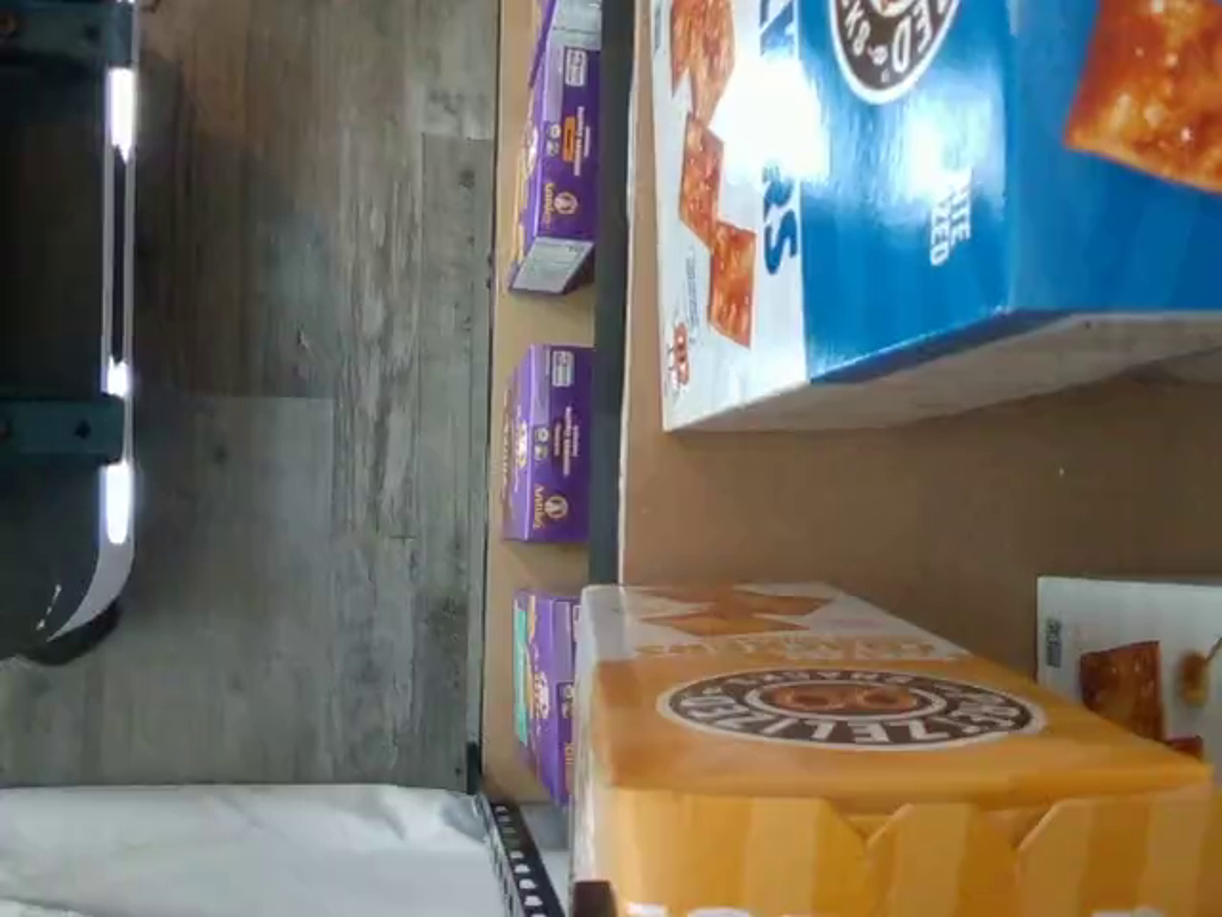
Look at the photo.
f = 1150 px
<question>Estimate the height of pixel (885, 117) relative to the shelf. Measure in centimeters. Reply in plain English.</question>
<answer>It's 17.1 cm up.</answer>
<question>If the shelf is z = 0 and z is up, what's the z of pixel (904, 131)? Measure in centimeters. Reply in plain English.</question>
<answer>Its height is 17.9 cm.</answer>
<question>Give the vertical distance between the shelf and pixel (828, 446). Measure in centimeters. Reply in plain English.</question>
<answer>Its height is 0.0 cm.</answer>
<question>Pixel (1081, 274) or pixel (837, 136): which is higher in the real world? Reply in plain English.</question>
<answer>Pixel (1081, 274) is higher.</answer>
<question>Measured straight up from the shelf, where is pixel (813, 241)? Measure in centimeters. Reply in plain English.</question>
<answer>It's 13.9 cm up.</answer>
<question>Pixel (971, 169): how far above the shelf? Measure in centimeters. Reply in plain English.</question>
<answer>Its height is 20.0 cm.</answer>
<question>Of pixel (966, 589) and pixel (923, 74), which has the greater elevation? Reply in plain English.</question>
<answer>It's pixel (923, 74).</answer>
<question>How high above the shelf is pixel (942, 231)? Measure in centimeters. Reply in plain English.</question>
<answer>Its height is 19.1 cm.</answer>
